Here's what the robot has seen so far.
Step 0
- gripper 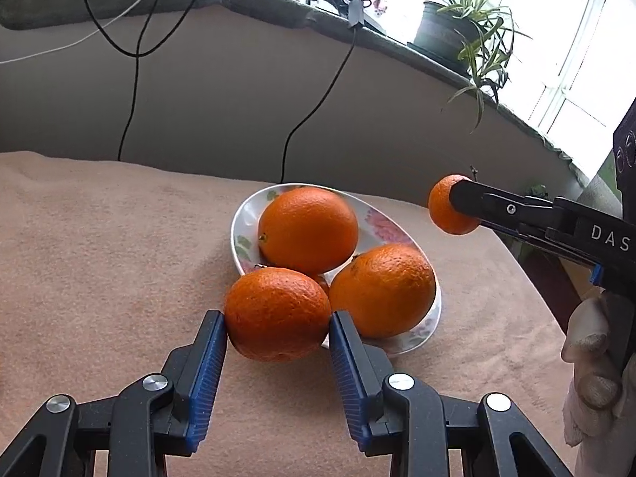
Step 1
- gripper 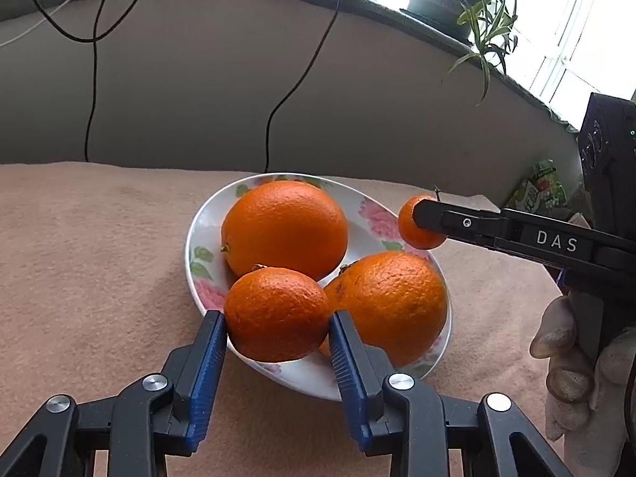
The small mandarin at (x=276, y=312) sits 10.8 centimeters from the camera.
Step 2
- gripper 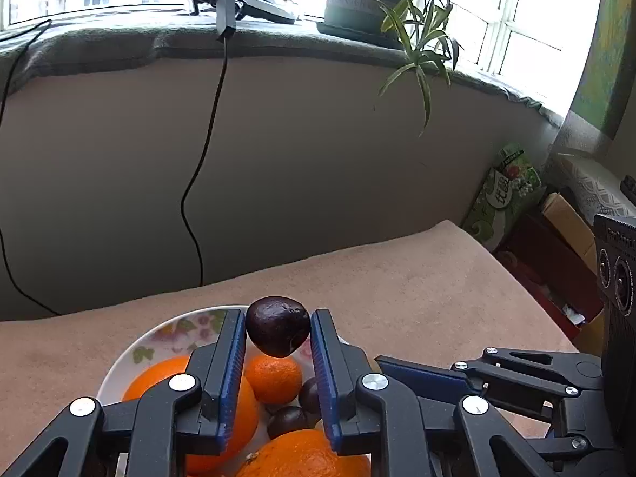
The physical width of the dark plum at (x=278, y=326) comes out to 2.3 centimeters.
